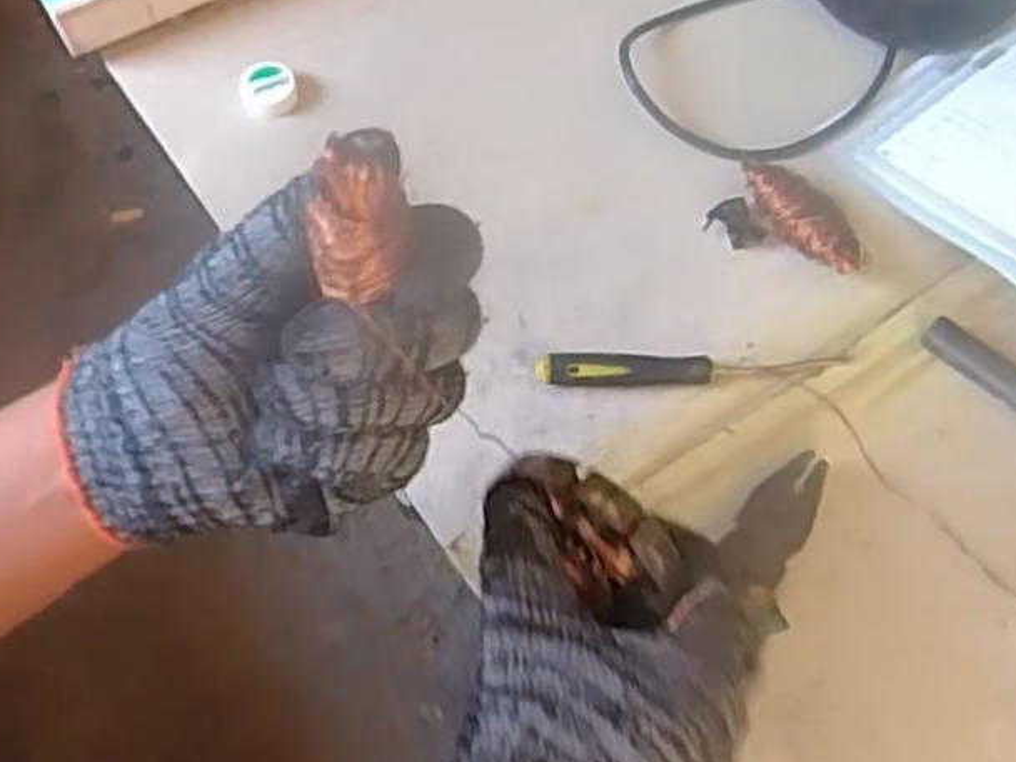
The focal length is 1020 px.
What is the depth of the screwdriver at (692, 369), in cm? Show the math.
Edges: (536, 363), (845, 363)
Physical size parallel to the image plane ≈ 15.5 cm
Apparent size = 845 - 536 = 309 px
Distance from the camera = focal length × physical size / apparent size = 1020 × 15.5 / 309 = 51.2 cm
